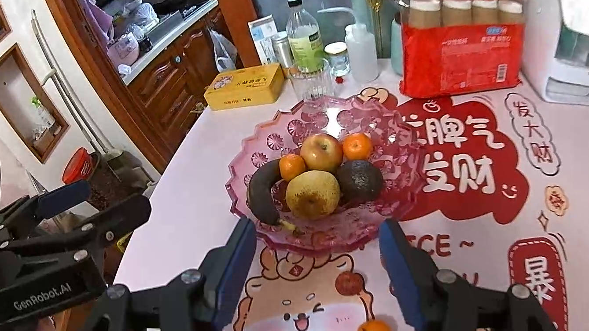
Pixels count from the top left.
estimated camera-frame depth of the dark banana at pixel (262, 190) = 14.0 inches
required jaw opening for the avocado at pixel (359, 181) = 2.3 inches
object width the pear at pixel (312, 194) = 2.9 inches
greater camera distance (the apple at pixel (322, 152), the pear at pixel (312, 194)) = the apple
